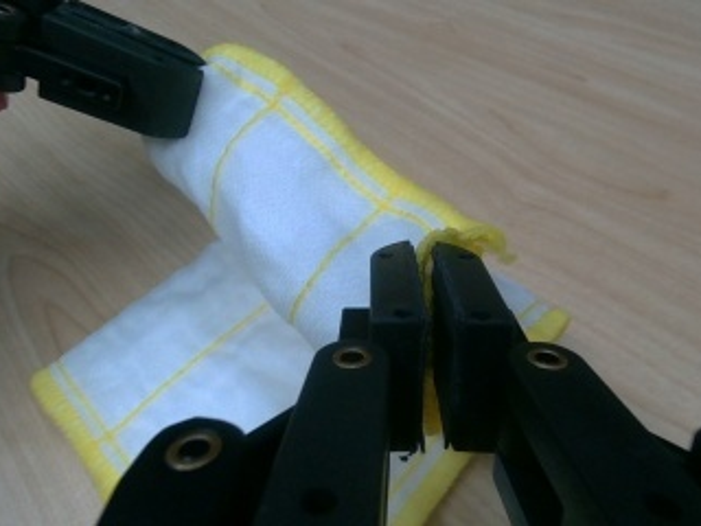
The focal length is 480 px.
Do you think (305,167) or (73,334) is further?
(73,334)

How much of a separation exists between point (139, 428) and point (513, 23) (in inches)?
12.53

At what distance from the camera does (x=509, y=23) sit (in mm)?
312

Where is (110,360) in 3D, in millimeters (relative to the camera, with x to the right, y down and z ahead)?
(-92, 38, 188)

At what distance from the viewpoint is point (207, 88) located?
0.471 feet

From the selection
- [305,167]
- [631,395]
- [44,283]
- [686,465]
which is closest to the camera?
[686,465]

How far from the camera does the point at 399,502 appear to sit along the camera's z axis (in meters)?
0.140

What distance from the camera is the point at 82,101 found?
0.454 feet

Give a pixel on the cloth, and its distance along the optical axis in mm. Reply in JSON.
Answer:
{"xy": [272, 187], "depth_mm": 136}

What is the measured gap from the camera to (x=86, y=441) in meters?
0.169

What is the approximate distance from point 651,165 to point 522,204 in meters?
0.070

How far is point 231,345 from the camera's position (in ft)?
0.615

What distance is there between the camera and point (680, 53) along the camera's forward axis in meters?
0.274

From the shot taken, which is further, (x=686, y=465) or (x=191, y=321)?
(x=191, y=321)

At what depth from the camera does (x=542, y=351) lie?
6.9 centimetres

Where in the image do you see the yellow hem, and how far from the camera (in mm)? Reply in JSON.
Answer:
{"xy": [465, 235], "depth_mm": 100}

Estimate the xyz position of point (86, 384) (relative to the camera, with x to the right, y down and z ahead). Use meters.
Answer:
(-0.099, 0.046, 0.183)

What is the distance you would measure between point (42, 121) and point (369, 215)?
27.7 cm

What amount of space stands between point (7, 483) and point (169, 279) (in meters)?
0.089
